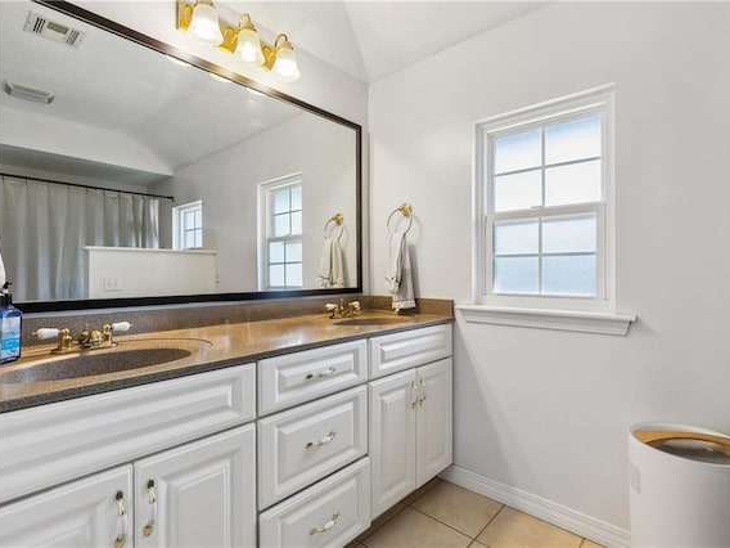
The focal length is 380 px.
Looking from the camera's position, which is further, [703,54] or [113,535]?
[703,54]

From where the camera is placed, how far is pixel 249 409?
1150 mm

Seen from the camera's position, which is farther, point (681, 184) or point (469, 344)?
point (469, 344)

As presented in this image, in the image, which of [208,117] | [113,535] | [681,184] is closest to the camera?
[113,535]

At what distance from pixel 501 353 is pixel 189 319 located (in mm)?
1466

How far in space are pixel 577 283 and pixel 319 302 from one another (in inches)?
51.5

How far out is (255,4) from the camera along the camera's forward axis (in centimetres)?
182

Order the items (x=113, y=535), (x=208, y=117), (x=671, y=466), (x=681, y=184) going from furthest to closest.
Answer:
(x=208, y=117) → (x=681, y=184) → (x=671, y=466) → (x=113, y=535)

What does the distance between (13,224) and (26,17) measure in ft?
2.22

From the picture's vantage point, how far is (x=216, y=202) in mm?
1740

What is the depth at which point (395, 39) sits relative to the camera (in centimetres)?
214

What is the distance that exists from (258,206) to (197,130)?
1.41ft

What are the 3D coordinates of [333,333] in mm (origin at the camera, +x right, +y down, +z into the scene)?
(-127, 240, 1523)

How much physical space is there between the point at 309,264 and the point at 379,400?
2.91 feet

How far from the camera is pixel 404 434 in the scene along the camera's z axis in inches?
67.8

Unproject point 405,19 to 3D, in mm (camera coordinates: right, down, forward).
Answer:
(216, -1356, 2034)

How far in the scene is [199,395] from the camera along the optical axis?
1.04 meters

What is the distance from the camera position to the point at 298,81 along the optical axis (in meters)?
2.06

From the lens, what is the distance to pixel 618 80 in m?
1.56

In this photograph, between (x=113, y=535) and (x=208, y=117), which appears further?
(x=208, y=117)

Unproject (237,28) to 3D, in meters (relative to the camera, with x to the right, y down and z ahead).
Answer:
(-0.58, -1.11, 1.72)

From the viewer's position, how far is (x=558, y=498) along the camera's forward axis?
1.73 m

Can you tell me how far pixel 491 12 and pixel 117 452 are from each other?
2301 millimetres
